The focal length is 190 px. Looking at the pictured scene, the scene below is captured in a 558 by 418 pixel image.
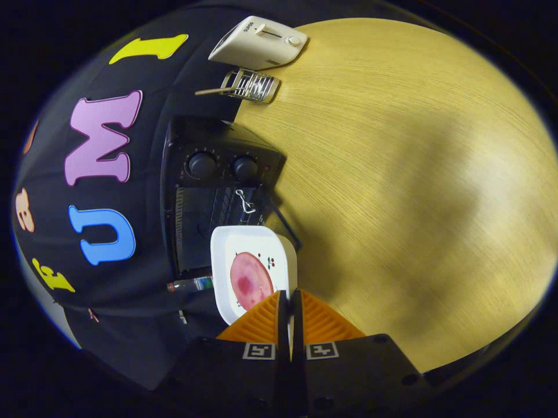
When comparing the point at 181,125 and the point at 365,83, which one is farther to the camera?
the point at 181,125

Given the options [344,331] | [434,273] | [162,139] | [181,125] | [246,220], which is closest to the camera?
[344,331]

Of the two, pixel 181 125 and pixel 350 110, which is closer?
pixel 350 110

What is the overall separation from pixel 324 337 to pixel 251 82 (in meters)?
0.447

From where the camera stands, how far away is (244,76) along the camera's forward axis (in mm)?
292

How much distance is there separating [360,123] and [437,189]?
0.133 m

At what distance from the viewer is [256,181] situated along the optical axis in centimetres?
31.9

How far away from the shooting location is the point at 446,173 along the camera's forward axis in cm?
13.3

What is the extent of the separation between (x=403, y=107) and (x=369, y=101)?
0.048 meters

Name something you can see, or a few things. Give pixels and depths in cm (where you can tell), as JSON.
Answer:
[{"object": "toaster oven", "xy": [218, 191]}, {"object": "table", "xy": [410, 191], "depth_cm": 17.1}, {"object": "white plate", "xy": [241, 247]}, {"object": "white toaster", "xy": [258, 43]}, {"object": "small wire rack", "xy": [253, 85]}]

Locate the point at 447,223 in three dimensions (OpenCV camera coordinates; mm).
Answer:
(172, 14, 137)

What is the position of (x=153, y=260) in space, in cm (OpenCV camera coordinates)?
(-61.2, 27.3, 74.6)

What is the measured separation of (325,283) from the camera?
288mm

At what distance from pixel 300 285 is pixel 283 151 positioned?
29.2 centimetres

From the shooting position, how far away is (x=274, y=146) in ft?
1.165

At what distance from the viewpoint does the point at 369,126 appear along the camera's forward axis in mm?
196

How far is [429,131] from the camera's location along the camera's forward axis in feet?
0.451

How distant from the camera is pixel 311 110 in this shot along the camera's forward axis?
26.6 centimetres
